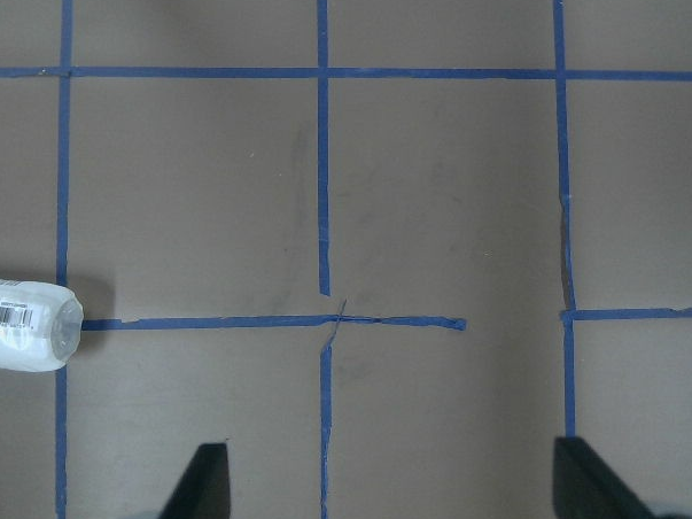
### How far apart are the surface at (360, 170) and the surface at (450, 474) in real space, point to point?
11.9 inches.

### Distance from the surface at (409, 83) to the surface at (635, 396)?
14.9 inches.

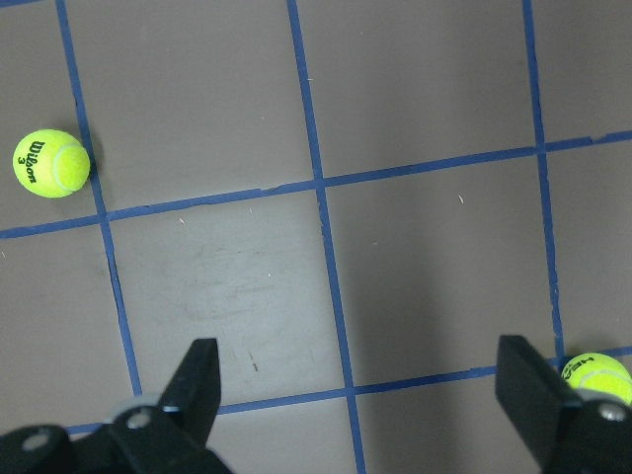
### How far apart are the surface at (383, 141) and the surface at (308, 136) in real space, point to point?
3.1 inches.

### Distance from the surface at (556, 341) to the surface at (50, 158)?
21.9 inches.

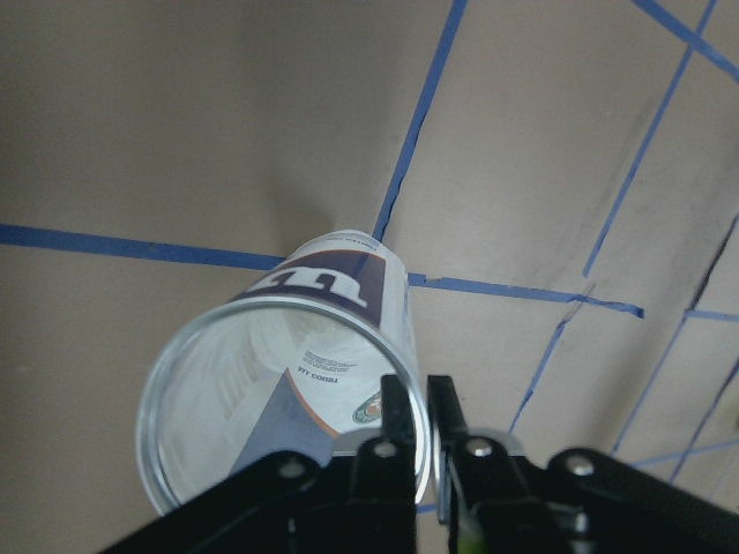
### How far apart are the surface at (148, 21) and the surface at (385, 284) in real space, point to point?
6.2 inches.

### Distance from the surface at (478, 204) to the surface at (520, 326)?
5.7 inches.

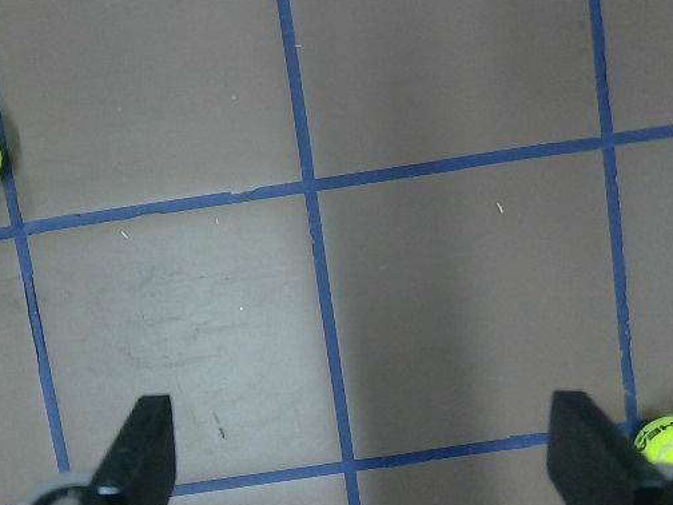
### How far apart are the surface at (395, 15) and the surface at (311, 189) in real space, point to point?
5.8 inches.

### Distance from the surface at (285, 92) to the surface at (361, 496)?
13.3 inches.

